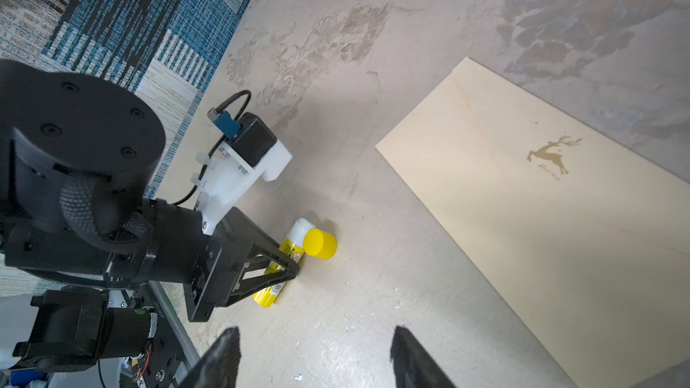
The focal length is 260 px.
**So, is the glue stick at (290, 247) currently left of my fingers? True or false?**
true

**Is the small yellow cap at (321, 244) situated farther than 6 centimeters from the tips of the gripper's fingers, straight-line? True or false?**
true

